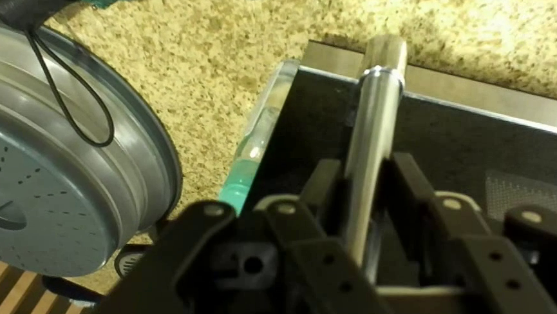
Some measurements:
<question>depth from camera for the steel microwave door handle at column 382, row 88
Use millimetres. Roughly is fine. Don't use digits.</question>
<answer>one hundred eighty millimetres</answer>
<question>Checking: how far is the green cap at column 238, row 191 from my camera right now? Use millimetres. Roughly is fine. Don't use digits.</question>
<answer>two hundred thirty-nine millimetres</answer>
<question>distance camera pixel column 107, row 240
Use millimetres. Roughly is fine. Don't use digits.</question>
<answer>three hundred eighty millimetres</answer>
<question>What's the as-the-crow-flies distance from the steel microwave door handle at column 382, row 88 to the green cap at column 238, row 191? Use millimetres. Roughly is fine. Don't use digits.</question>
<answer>ninety-five millimetres</answer>
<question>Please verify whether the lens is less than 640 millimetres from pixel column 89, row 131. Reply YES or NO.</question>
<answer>YES</answer>
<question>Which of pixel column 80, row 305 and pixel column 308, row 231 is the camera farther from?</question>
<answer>pixel column 80, row 305</answer>
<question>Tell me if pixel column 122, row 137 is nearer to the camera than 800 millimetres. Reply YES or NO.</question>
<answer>YES</answer>
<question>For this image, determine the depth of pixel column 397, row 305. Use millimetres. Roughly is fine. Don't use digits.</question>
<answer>ninety-three millimetres</answer>
